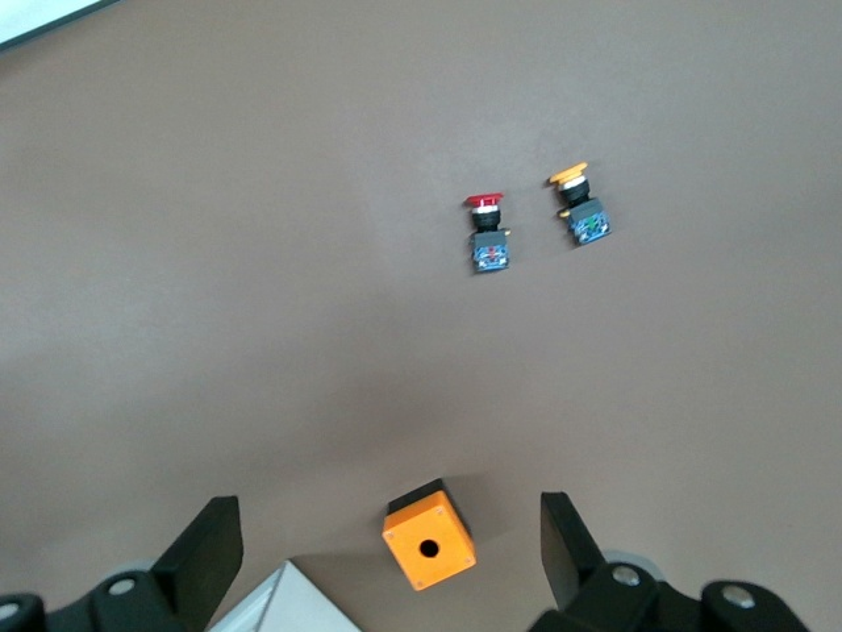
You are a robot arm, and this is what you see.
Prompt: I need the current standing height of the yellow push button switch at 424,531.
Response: 63 millimetres.

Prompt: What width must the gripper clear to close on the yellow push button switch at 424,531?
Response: 79 millimetres.

